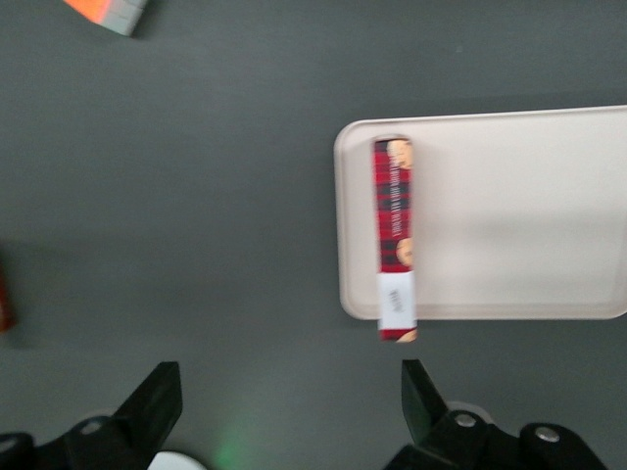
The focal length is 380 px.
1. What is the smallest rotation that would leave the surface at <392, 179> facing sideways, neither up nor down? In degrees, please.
89
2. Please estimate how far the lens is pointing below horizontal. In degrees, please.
73
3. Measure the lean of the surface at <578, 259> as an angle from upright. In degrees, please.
88
